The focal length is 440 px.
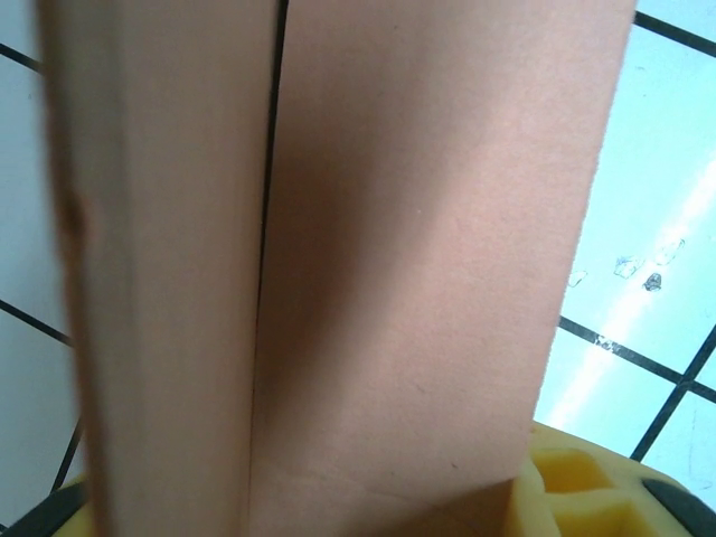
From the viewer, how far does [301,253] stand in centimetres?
5.5

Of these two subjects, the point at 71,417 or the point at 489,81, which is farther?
the point at 71,417

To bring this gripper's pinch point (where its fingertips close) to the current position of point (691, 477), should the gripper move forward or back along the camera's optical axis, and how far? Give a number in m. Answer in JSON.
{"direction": "forward", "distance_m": 0.062}

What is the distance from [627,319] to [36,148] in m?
0.238

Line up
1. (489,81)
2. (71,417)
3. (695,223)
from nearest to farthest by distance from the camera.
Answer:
(489,81)
(695,223)
(71,417)

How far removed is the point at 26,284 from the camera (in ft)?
0.617

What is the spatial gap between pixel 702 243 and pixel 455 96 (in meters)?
0.144

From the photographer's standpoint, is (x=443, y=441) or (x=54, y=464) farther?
(x=54, y=464)

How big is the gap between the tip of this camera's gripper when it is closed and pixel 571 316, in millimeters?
99

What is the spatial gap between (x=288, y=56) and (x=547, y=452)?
0.069 metres

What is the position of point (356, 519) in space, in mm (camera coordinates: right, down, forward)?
(0, 35, 61)

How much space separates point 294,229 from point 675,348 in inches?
6.18

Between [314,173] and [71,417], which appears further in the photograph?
[71,417]

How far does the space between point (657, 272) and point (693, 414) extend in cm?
5.2

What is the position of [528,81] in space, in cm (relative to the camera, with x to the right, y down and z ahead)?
(1.9, -2.1, 4.9)

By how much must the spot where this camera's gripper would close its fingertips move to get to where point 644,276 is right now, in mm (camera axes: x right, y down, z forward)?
(98, -32, 58)

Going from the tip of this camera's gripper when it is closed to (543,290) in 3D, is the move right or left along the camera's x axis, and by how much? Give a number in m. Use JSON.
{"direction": "right", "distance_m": 0.022}

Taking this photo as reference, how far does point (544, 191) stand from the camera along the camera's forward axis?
5.2cm

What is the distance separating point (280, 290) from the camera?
56 millimetres

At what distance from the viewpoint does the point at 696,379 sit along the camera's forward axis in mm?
152

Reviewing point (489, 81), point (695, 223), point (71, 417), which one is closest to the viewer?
point (489, 81)

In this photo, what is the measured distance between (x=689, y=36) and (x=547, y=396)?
0.421ft

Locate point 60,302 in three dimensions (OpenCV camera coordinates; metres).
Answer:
(-0.126, 0.013, 0.187)

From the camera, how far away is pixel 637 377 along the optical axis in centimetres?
15.5

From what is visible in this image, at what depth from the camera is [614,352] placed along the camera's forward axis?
6.12 inches

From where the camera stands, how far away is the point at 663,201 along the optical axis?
0.485ft

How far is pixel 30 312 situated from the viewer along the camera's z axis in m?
0.189
